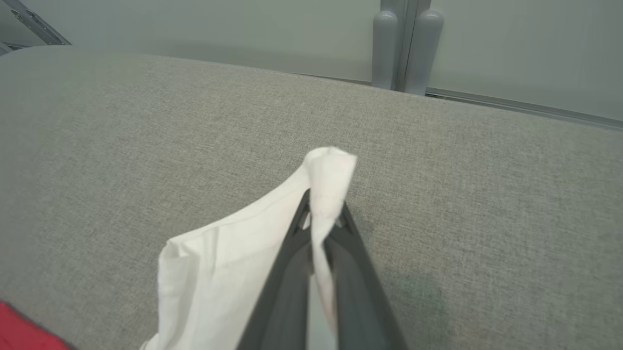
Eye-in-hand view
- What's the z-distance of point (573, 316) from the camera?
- It's about 130mm away.
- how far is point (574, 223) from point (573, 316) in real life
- It's about 53mm.
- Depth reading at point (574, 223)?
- Around 150mm.
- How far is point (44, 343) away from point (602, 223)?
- They're about 344mm apart.
